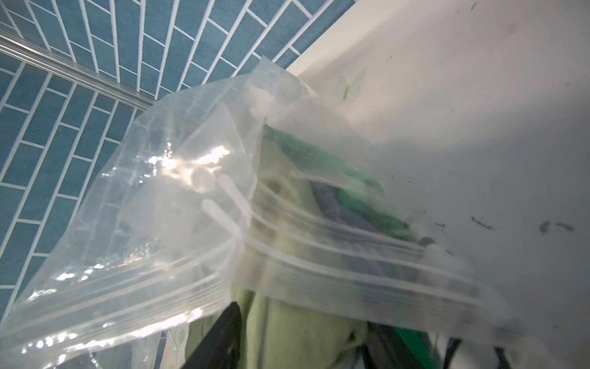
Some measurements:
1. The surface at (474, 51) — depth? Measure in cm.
13.5 centimetres
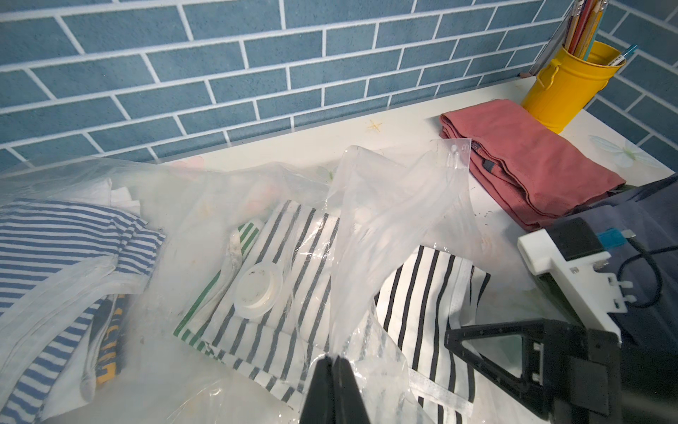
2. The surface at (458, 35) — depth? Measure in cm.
44.8 centimetres
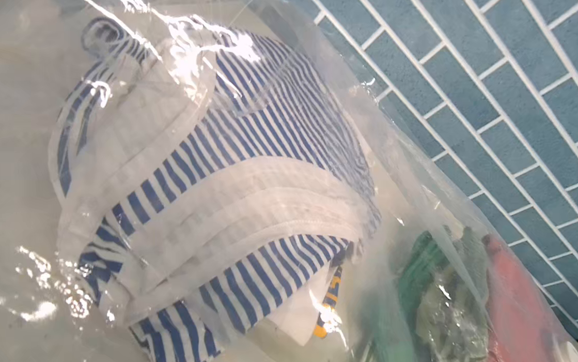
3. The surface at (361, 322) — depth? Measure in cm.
28.3 centimetres
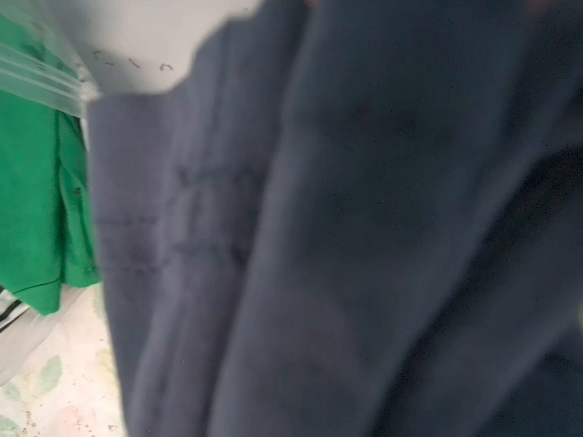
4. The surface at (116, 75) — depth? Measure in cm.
24.9 centimetres
